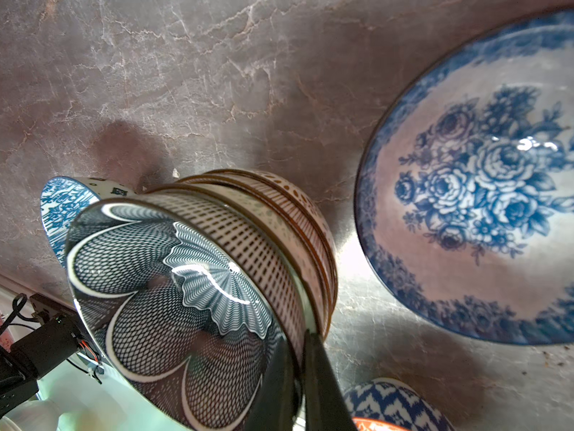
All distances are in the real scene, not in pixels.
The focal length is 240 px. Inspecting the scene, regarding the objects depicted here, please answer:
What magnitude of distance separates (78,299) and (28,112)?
28.4cm

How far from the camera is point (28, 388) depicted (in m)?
0.344

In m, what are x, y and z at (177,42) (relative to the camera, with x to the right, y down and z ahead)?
(-0.080, -0.118, 0.178)

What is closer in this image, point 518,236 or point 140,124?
point 518,236

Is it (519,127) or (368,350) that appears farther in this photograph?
(368,350)

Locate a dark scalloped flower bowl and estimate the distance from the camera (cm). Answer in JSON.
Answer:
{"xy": [179, 284], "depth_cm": 15.2}

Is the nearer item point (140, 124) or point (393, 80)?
point (393, 80)

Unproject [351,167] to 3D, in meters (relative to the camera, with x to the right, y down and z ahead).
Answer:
(0.043, -0.030, 0.160)

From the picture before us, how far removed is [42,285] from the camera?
42.5 cm

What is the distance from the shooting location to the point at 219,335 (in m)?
0.152

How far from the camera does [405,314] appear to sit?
0.182m

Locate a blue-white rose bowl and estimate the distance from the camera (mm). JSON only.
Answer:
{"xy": [497, 178], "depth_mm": 125}

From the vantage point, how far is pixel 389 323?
190 millimetres

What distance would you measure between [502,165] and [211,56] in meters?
0.192

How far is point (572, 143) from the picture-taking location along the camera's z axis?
0.338ft

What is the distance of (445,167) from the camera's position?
0.432ft

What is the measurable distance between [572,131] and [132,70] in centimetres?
28.4

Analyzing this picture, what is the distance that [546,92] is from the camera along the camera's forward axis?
98 millimetres

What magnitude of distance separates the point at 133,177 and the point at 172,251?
147 millimetres
